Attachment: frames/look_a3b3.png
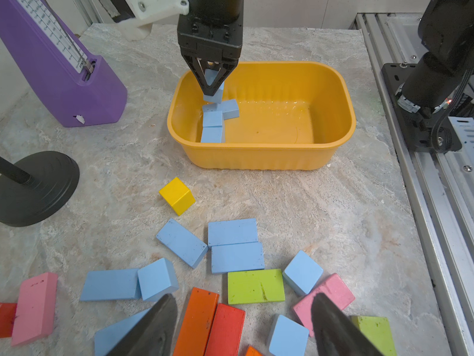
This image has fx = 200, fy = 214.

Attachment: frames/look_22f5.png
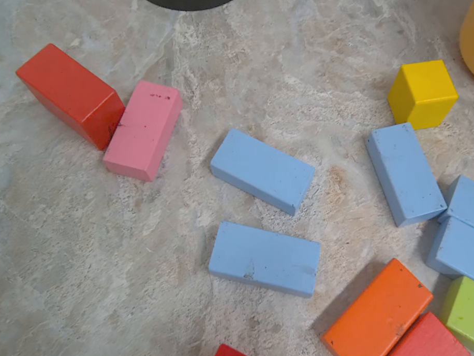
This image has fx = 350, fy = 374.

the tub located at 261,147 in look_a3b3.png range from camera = 229 mm
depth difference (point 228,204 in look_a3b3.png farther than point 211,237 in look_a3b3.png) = 35 mm
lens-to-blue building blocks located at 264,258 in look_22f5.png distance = 185 mm
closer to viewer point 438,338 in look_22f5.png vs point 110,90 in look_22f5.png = point 438,338 in look_22f5.png
